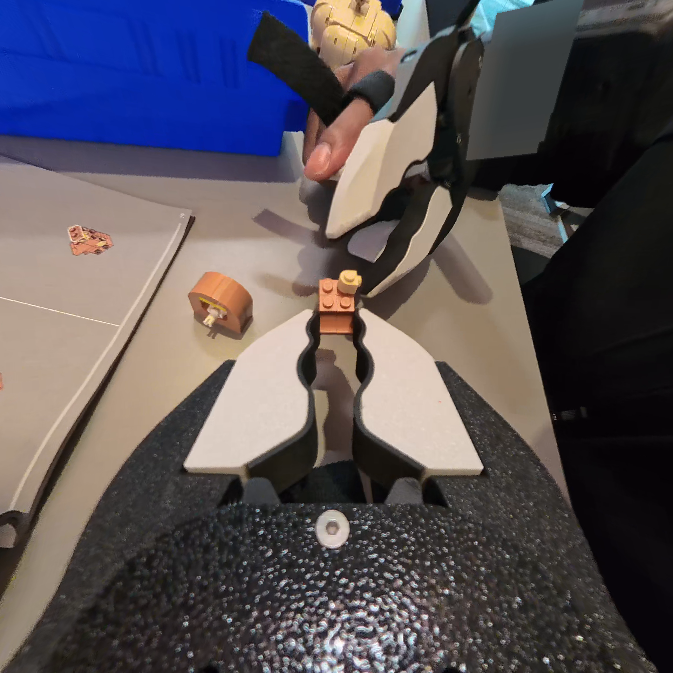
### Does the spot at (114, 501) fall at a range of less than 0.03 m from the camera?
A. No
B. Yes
A

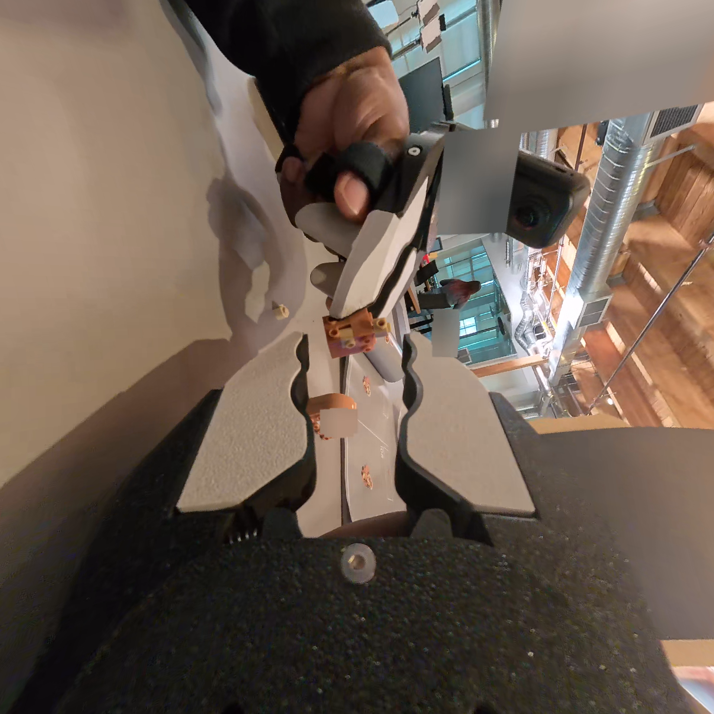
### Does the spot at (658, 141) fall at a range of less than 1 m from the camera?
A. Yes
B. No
B

